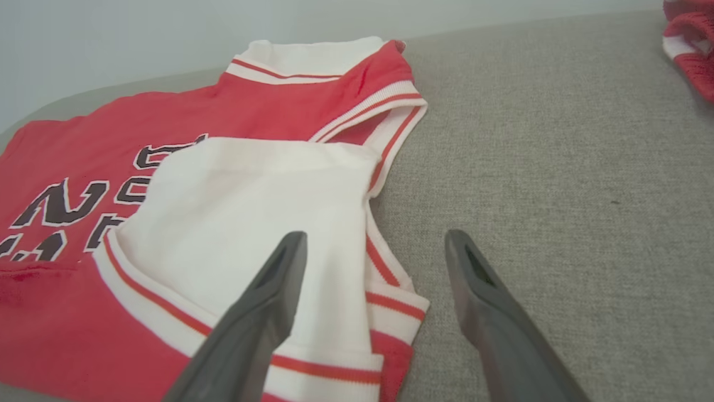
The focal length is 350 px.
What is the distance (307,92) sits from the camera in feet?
0.78

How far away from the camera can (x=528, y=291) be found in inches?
4.75

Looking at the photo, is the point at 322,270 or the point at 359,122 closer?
the point at 322,270

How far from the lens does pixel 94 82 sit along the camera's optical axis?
26.31 inches

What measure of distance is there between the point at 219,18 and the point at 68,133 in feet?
0.94

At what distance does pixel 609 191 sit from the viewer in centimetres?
13.6

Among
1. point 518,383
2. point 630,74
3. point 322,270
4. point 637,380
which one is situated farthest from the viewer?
point 630,74

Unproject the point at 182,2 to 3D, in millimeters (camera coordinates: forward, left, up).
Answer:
(509, 245, 280)

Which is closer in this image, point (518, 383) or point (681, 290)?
point (518, 383)

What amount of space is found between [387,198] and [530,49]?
0.16 m

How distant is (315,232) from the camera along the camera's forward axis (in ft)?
0.49

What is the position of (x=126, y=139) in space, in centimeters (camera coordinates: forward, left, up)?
(27.5, 17.3, 4.6)

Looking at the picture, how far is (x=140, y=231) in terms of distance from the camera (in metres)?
0.17

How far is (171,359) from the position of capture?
0.448 feet

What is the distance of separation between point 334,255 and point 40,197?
0.24 meters

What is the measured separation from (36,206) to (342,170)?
226 mm

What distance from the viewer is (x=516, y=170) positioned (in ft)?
0.51

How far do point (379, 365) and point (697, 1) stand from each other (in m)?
0.25

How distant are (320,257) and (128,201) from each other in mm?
145

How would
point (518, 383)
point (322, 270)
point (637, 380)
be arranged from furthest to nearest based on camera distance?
point (322, 270) → point (637, 380) → point (518, 383)

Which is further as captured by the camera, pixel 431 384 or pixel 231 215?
pixel 231 215

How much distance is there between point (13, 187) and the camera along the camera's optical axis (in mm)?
280

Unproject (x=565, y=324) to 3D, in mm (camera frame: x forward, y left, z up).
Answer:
(111, -69, -41)
